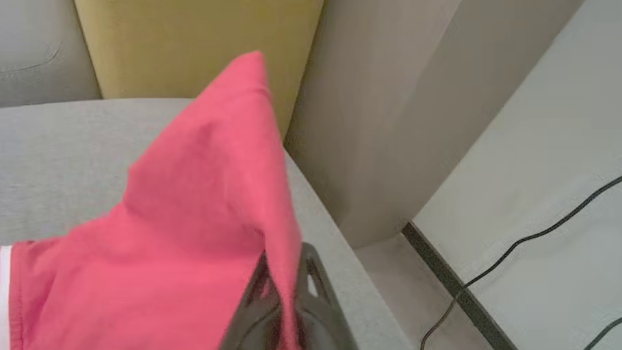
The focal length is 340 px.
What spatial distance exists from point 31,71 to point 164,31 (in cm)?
19.8

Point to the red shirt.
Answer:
(175, 241)

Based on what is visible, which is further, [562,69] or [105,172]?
[562,69]

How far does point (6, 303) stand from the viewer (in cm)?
16.7

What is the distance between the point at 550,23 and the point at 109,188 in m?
0.576

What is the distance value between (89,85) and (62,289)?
0.419 metres

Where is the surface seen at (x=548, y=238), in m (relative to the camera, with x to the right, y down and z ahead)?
(0.392, 0.105, 0.571)

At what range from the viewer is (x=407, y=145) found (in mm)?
532

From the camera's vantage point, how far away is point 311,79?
61.1 cm

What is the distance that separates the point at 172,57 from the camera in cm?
43.7

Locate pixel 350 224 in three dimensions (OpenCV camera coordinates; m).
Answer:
(0.075, 0.094, 0.643)

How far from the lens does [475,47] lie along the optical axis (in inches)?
17.85

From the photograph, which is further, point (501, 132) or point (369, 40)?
point (501, 132)

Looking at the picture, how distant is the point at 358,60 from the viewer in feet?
1.694

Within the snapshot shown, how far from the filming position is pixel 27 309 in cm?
16.6

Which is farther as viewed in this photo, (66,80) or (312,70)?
(312,70)

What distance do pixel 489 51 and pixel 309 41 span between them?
243 millimetres

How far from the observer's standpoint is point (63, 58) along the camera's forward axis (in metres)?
0.470
